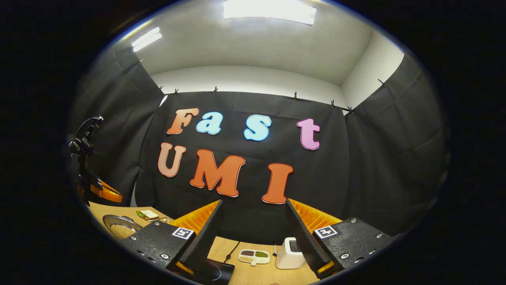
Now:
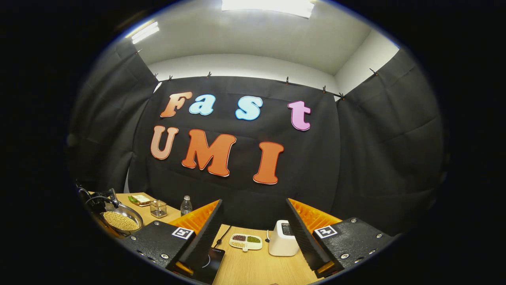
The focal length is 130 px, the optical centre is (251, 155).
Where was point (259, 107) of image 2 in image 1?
[268, 127]
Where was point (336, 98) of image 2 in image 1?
[344, 112]
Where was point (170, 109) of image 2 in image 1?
[176, 125]
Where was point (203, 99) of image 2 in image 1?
[210, 117]
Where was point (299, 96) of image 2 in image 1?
[308, 113]
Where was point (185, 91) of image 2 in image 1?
[191, 107]
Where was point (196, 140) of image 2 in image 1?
[204, 161]
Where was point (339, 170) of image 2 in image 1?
[348, 187]
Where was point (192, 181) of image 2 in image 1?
[200, 199]
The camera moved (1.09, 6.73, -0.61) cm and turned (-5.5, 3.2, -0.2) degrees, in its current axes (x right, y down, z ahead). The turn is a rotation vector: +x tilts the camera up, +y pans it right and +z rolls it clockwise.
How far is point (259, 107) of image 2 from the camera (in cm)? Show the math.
Match in image 1: (268, 127)
Lens distortion: too large to triangulate
Estimated depth ≈ 79.1 cm
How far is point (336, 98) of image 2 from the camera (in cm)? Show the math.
Match in image 1: (344, 112)
Lens distortion: too large to triangulate
Estimated depth ≈ 84.5 cm
